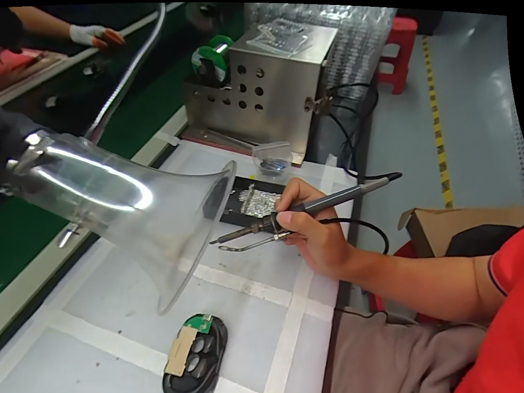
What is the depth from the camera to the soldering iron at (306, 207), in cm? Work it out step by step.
Opposite edges: (227, 251), (394, 172)
Physical span parallel to the image plane ≈ 20.9 cm
Span in pixels = √((394 − 227)² + (251 − 172)²) = 185 px
Focal length ≈ 280 px
Depth = focal length × physical span / span in pixels = 280 × 20.9 / 185 = 31.6 cm
